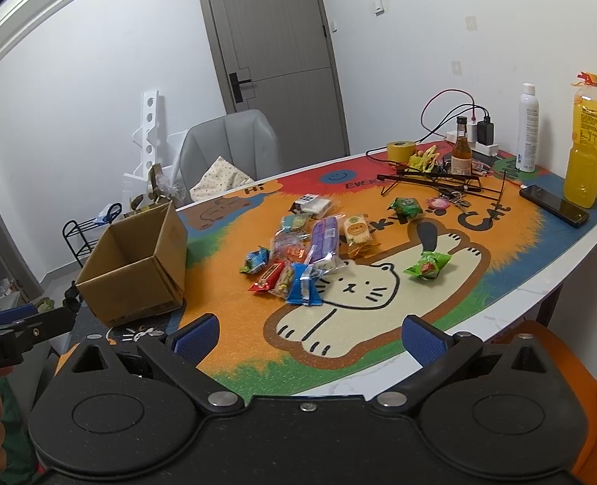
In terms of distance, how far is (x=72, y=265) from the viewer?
2174 millimetres

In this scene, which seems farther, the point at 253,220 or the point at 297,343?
the point at 253,220

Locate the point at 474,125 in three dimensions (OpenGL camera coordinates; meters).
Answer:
(0.505, 0.342, -0.674)

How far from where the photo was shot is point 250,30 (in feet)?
5.416

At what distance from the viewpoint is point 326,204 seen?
21.73 inches

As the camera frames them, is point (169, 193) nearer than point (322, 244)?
No

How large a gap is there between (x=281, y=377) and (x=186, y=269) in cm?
29.9

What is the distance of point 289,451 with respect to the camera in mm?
42

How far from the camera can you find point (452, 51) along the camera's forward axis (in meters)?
0.769

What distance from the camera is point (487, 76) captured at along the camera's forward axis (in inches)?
26.43

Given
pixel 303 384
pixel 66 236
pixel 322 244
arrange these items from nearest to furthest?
pixel 303 384, pixel 322 244, pixel 66 236

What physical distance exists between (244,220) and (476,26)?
0.951 m

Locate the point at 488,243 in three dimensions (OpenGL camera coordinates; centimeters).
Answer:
(29.9, 0.0, -38.6)

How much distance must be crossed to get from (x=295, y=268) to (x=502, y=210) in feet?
1.347

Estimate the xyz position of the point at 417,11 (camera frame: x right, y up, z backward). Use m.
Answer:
(0.478, 0.957, -0.825)

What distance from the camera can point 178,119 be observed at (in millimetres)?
1874

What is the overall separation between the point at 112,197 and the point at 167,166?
61.0 cm

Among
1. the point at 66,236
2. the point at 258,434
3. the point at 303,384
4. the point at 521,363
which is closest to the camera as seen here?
the point at 258,434

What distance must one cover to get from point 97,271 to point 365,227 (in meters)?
0.464

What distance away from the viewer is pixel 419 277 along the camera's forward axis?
35.1cm

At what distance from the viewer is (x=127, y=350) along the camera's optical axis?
78 millimetres

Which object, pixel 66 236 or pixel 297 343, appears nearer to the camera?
pixel 297 343

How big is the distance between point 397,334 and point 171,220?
409 millimetres
